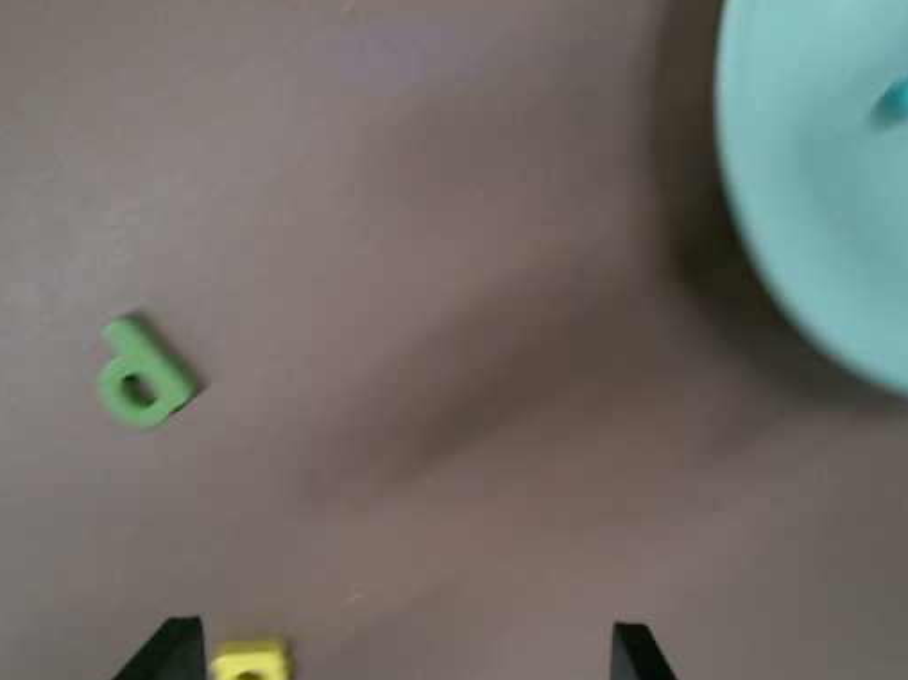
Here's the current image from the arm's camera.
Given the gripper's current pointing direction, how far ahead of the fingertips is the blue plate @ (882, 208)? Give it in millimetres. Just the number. 56
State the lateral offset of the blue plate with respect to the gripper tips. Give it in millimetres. right by 140
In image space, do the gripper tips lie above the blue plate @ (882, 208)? no
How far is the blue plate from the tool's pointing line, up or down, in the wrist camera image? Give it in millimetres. up by 108
